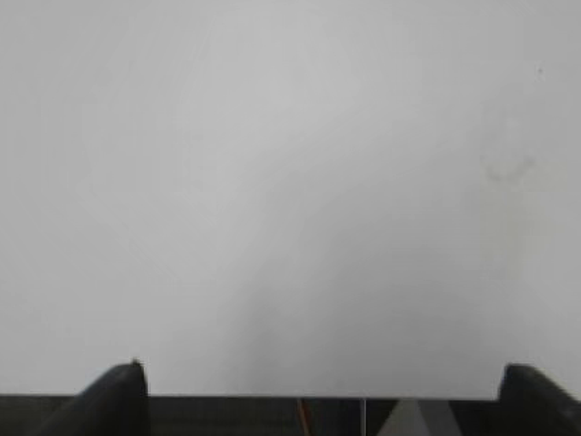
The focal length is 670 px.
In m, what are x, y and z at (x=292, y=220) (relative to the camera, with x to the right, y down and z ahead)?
(0.001, 0.001, 0.246)

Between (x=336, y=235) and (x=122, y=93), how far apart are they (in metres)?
0.09

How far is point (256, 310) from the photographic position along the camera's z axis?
246mm

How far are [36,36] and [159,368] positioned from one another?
12.7 centimetres

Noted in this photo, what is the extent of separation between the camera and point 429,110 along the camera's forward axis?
0.25 metres

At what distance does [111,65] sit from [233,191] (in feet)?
0.21

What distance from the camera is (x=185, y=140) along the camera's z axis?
246mm

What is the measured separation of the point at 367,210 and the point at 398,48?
0.195 feet

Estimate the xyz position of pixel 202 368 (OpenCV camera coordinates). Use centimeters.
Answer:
(-3.2, 5.5, 24.6)

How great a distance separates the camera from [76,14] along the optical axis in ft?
0.81

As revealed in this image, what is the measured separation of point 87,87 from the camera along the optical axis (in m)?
0.25

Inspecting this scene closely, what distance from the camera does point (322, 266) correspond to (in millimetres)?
245

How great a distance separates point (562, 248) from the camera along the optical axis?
0.25 metres

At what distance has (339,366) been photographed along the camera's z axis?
24.6 cm

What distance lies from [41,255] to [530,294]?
179mm

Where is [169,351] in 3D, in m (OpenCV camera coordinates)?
(-0.044, 0.049, 0.246)

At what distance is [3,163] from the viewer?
24.7 cm

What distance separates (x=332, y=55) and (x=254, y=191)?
0.06m
